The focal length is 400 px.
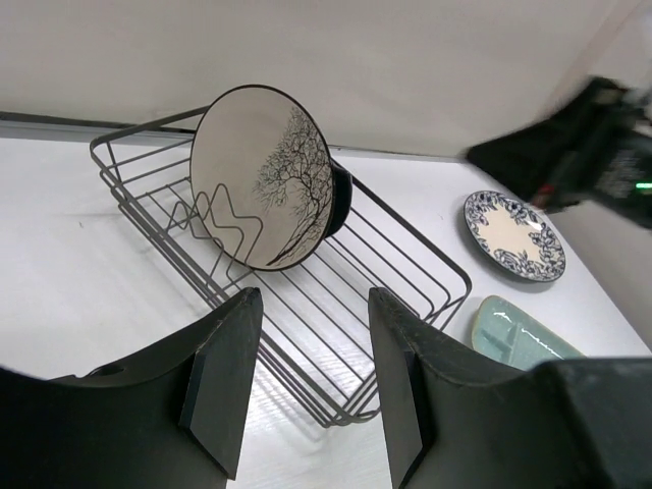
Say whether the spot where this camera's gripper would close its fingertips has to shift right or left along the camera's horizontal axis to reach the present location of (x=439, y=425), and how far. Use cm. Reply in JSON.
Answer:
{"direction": "right", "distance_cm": 2.2}

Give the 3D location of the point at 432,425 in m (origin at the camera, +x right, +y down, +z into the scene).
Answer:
(0.016, 0.027, 0.062)

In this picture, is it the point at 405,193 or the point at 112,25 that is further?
the point at 405,193

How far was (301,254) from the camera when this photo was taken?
1.511 feet

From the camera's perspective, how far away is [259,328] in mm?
145

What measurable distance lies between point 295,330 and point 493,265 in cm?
39.5

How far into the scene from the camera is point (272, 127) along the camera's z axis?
44.3cm

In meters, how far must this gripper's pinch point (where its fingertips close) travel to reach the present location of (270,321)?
0.342

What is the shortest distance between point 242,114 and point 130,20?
214 mm

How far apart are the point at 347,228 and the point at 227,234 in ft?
0.640

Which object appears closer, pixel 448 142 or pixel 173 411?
pixel 173 411

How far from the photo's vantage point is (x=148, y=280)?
463mm

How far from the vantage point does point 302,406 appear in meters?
0.432

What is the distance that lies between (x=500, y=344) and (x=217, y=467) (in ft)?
1.830

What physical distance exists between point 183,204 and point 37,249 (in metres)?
0.175

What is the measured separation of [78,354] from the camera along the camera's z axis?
39.1 cm

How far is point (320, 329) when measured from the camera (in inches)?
19.49

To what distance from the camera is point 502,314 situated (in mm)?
602

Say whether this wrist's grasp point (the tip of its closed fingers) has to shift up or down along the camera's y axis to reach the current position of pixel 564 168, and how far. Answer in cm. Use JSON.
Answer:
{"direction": "up", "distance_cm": 7.8}

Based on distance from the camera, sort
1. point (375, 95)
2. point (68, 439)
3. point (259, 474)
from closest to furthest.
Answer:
point (68, 439) → point (259, 474) → point (375, 95)

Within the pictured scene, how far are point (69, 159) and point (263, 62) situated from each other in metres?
0.307

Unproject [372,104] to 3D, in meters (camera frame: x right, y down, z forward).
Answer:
(0.080, -0.268, 0.731)

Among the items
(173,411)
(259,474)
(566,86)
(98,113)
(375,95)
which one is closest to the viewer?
(173,411)

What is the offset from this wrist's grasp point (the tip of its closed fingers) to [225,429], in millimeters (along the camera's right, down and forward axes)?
(-20, 28, -51)

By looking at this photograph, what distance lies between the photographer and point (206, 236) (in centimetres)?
52.6

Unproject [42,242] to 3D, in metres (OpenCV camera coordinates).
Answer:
(-0.326, -0.008, 0.448)

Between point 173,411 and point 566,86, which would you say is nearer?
point 173,411
